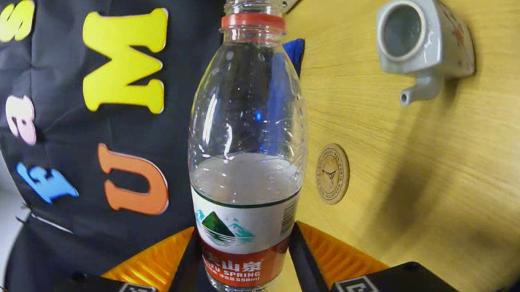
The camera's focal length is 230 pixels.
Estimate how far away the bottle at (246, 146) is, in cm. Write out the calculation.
Physical size ≈ 5.3 cm
Edges: (189, 150), (305, 143)
Size in the image = √((305 − 189)² + (150 − 143)²) = 116 px
Depth = focal length × physical size ÷ size in the image = 230 × 5.3 ÷ 116 = 10.5 cm
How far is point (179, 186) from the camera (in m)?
0.710
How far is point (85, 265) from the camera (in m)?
0.642
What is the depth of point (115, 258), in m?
0.715
